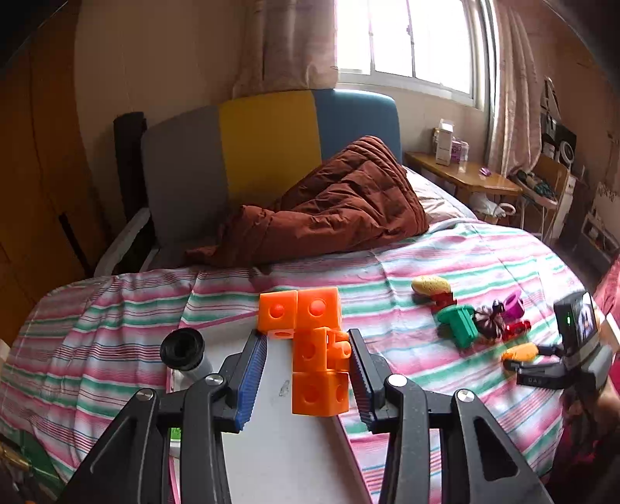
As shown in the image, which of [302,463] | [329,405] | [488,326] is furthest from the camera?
[488,326]

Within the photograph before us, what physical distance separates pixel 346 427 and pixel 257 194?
860 mm

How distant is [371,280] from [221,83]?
3.635 feet

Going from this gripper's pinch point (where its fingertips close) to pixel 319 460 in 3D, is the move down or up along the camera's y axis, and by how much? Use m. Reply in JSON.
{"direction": "down", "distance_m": 0.164}

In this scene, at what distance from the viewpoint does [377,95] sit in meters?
0.802

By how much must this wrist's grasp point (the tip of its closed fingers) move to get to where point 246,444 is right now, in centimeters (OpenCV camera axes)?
(-6.5, 15.8, 7.7)

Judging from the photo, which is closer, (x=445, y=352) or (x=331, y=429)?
(x=331, y=429)

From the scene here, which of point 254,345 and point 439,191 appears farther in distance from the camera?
point 439,191

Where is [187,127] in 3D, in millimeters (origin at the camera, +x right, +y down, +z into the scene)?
(-471, -576, 747)

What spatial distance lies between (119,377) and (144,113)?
121.0 cm

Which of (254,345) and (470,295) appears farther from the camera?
(470,295)

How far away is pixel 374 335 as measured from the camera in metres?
0.321

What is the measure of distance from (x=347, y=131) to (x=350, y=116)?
73 mm

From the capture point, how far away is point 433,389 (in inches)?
9.70

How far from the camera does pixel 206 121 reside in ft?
2.457

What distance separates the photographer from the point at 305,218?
1.420 ft

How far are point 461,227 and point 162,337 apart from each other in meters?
0.718

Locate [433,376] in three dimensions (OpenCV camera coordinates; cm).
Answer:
(16.9, 14.0, 26.0)

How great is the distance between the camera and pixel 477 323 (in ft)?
0.941

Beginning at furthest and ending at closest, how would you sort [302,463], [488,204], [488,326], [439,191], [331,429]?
[488,204] > [439,191] > [488,326] > [331,429] > [302,463]

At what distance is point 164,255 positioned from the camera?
0.884 m

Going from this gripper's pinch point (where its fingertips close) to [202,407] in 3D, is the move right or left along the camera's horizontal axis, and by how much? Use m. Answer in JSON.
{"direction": "left", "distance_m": 0.031}

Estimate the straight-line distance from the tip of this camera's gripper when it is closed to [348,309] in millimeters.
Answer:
244

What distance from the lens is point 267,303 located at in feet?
0.376

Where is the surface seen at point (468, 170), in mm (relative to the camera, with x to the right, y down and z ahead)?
(863, -530, 957)

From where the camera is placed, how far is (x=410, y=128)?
1104 millimetres

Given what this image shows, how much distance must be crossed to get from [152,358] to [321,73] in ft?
3.471
